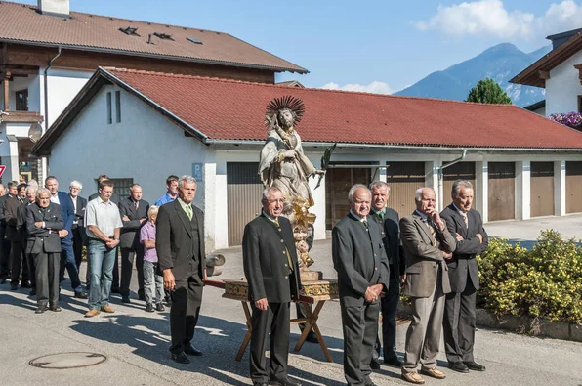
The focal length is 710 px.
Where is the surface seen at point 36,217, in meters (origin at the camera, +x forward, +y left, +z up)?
(10.62, 3.78, -0.36)

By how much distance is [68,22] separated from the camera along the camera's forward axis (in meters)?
36.7

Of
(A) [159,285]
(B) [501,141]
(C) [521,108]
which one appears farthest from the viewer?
(C) [521,108]

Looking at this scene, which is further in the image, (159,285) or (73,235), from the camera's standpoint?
(73,235)

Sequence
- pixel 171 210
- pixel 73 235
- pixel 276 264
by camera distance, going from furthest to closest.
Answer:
1. pixel 73 235
2. pixel 171 210
3. pixel 276 264

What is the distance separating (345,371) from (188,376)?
1.60 meters

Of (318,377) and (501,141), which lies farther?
(501,141)

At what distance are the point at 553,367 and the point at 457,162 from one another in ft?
58.5

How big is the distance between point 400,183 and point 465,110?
832cm

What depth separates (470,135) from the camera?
25.3m

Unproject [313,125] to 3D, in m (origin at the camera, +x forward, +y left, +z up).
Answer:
(21.44, -0.69, 2.02)

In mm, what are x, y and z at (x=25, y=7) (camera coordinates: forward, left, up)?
(37931, 14088, 9859)

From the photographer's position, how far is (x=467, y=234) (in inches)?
278

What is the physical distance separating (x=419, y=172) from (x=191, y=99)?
26.0 feet

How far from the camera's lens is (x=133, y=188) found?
1177 centimetres

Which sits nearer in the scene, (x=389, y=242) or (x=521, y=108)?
(x=389, y=242)

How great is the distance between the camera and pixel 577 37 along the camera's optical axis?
34.7 meters

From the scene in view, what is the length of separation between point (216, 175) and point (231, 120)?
2181 mm

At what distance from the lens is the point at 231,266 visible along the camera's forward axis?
1552 cm

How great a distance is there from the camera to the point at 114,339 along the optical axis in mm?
8587

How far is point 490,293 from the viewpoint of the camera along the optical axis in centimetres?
886

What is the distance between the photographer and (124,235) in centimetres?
1170

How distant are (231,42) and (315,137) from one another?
2529 centimetres
